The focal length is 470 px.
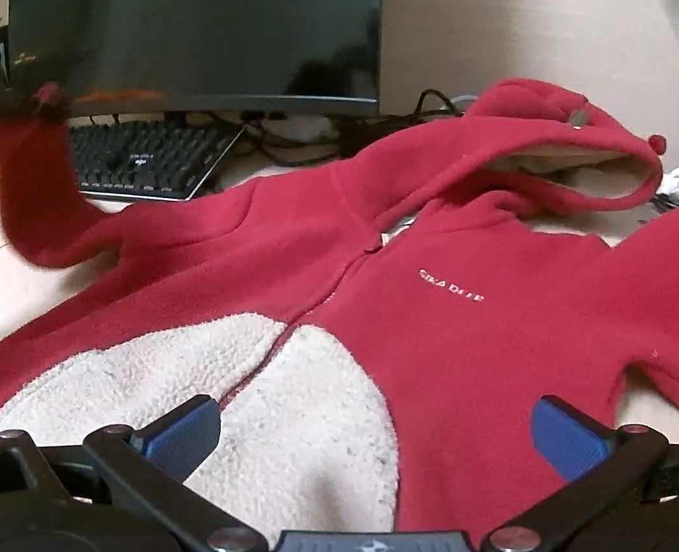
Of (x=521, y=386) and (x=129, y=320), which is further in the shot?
(x=129, y=320)

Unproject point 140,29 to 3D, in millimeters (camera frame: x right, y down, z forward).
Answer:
(-241, -292, 486)

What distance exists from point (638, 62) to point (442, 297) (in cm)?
41.2

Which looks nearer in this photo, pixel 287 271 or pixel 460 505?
pixel 460 505

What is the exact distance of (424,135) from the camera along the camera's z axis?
37.9 cm

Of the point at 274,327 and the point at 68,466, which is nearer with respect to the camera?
the point at 68,466

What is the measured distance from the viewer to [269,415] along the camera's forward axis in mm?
221

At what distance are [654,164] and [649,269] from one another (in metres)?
0.160

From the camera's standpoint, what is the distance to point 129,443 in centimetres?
8.8

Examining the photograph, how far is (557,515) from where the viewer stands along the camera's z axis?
0.192 feet

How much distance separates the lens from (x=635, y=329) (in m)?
0.219

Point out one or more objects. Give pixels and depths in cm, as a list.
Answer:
- red fleece hooded jacket (497, 263): 29.7 cm

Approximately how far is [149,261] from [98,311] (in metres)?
0.057

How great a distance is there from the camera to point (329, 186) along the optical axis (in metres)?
0.388

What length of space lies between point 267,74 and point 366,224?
20.3 cm

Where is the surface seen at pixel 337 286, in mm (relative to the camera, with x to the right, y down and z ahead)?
(-1, 7, 311)

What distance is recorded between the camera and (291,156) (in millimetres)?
594

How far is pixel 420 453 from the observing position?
190 mm
